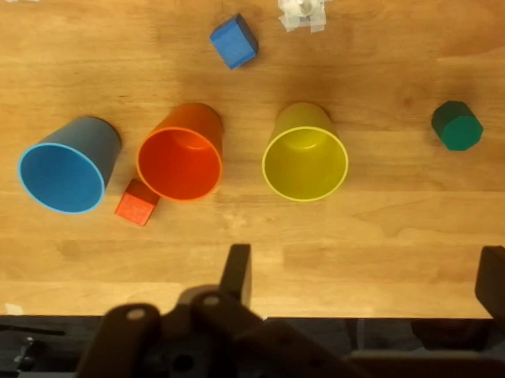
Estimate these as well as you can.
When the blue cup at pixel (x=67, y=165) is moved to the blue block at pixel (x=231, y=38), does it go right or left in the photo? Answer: right
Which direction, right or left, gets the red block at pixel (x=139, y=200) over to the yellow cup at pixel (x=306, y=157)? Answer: right
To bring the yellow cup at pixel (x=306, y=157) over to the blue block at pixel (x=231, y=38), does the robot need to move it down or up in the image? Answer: up
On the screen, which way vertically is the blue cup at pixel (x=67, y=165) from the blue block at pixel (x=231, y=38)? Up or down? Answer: down
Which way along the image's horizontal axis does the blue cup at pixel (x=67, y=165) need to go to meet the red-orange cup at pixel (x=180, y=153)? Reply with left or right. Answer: right
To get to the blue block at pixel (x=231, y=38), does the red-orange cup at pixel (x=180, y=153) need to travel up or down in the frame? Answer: up
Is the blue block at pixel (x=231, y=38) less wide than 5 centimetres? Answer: Yep.
